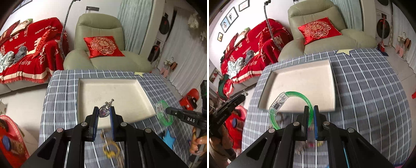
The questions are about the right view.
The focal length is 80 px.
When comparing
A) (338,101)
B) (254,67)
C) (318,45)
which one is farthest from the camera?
(254,67)

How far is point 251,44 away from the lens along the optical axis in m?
1.091

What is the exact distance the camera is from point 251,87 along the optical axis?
139.0cm

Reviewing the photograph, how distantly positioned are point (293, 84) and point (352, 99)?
228 millimetres

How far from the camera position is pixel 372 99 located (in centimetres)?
19.9

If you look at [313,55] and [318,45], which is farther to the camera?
[318,45]

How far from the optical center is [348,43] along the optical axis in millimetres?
542

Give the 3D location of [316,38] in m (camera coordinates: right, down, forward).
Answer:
(0.060, -0.509, 0.692)

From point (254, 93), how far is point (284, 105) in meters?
0.244

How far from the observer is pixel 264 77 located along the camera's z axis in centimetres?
42.6

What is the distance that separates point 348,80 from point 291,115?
0.773 feet

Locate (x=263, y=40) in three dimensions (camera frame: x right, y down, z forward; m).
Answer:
(-0.597, -0.618, 0.756)

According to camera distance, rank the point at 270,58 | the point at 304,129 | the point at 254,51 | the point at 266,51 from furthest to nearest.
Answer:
the point at 254,51
the point at 270,58
the point at 266,51
the point at 304,129

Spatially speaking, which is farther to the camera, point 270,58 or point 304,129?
point 270,58

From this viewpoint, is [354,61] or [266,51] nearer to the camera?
[354,61]

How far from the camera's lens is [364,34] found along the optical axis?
528mm

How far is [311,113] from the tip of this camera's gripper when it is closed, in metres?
0.010

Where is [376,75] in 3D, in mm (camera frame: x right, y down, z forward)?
(267, -51, 236)

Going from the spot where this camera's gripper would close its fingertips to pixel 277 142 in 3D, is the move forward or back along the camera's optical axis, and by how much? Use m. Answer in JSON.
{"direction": "back", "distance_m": 0.074}

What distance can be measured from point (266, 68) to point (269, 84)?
0.199 metres

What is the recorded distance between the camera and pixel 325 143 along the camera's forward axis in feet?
0.579

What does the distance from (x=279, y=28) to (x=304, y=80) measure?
4.447ft

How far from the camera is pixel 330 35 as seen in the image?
0.665 meters

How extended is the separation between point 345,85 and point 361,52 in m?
0.238

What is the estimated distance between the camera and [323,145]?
0.176 m

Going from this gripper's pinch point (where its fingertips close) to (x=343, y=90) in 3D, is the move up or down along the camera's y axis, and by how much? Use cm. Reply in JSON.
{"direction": "up", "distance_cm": 2.8}

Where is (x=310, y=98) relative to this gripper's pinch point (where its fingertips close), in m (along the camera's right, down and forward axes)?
(-0.001, -0.003, 0.137)
